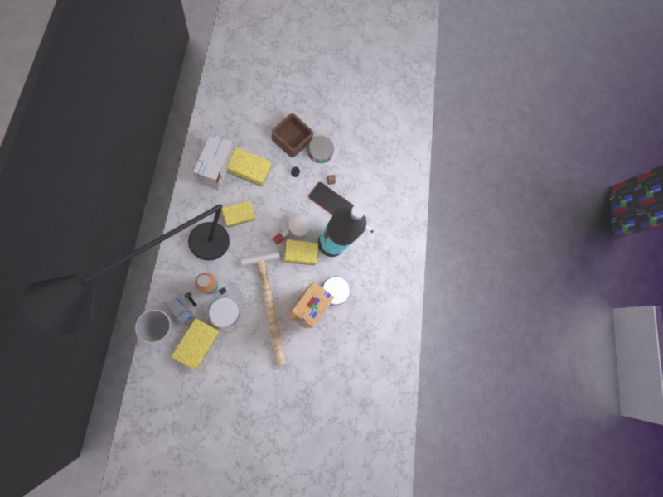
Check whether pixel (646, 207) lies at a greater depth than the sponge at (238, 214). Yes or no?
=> Yes
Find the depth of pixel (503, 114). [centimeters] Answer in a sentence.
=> That's 215.5 centimeters.
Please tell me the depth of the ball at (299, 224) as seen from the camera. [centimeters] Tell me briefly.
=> Depth: 104.7 centimeters.
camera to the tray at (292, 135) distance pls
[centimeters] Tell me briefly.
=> Somewhere near 117.4 centimeters.
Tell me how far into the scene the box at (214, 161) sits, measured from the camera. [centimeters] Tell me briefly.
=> Roughly 102.4 centimeters from the viewpoint.
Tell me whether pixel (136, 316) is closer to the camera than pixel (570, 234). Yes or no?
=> Yes
